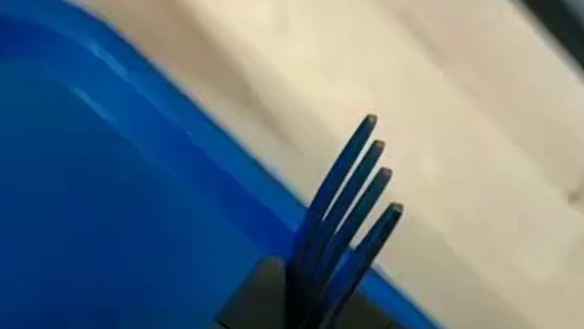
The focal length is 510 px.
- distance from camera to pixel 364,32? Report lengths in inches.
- 8.9 in
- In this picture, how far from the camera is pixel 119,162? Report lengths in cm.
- 18.7 cm
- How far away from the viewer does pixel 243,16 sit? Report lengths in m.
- 0.207 m
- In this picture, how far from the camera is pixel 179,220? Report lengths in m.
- 0.194 m
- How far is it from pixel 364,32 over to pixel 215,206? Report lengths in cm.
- 10.0 cm
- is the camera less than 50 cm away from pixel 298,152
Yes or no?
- yes
